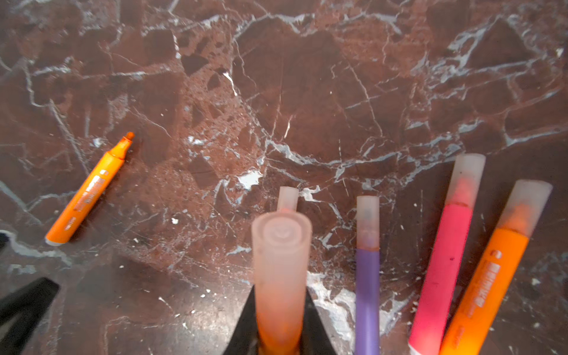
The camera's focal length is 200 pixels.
Query: How far are the orange pen seen at (x=105, y=170) and the short translucent pinkish pen cap seen at (x=470, y=163) from each other?
Result: ~30.0 cm
Query: Could you check which is nearer to the camera, the short translucent pinkish pen cap seen at (x=470, y=163) or the orange pen seen at (x=105, y=170)?
Result: the short translucent pinkish pen cap
Query: The short translucent pinkish pen cap seen at (x=470, y=163) — how long is it?
Result: ~3.5 cm
